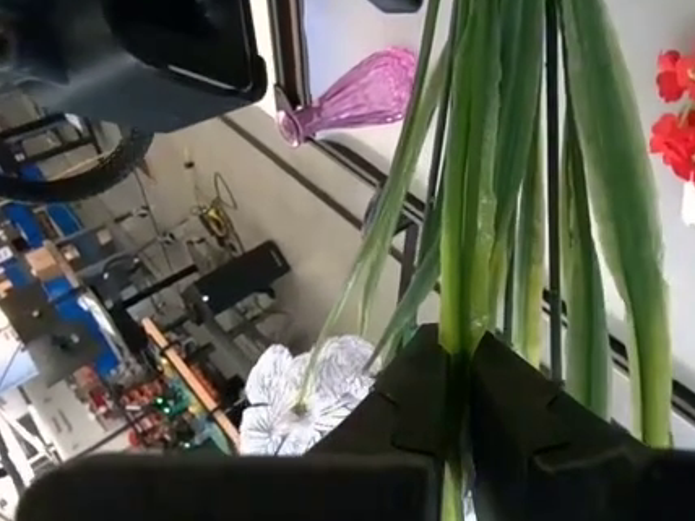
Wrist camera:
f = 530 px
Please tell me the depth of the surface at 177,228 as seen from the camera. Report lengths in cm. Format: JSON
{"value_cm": 483.2}
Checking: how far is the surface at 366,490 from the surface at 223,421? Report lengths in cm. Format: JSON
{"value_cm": 346.7}
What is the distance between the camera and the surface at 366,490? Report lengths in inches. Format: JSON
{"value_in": 1.3}
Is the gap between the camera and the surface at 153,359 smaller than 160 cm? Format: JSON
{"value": false}
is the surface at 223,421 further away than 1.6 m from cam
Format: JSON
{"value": true}
